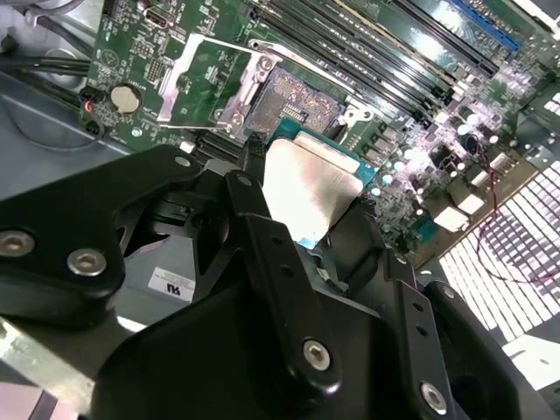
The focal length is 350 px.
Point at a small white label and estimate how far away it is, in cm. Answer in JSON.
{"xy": [166, 282], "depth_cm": 21.1}
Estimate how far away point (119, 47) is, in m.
0.237
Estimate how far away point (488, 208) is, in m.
0.265
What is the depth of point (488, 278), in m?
0.242
